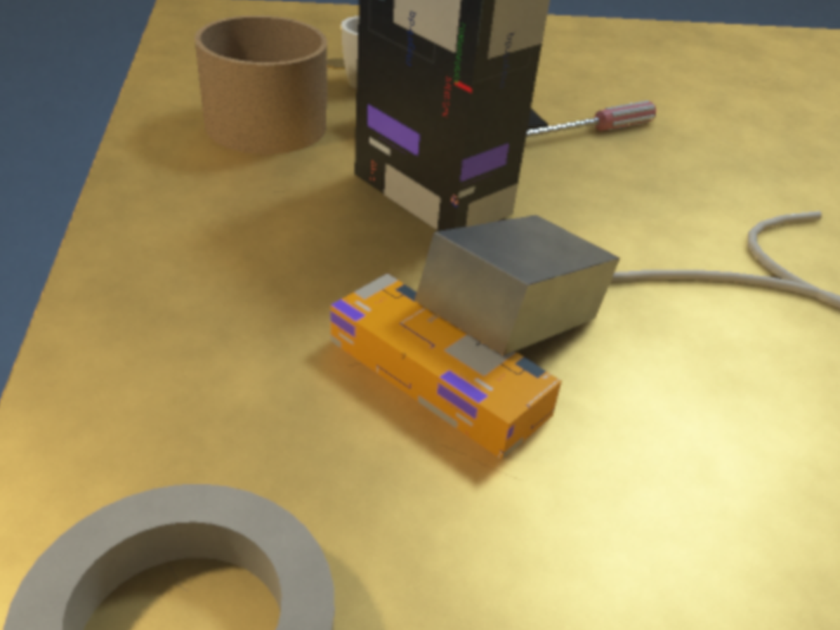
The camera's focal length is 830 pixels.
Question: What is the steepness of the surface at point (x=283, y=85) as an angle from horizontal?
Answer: 90°

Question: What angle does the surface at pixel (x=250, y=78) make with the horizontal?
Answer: 90°

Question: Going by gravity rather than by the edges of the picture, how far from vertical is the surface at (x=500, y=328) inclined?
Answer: 16°

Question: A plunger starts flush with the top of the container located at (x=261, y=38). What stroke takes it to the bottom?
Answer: 0.06 meters

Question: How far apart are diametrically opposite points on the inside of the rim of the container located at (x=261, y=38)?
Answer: 0.09 meters

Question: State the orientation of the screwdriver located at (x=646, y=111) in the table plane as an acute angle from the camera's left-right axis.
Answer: 29°

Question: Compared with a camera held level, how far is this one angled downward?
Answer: 38°

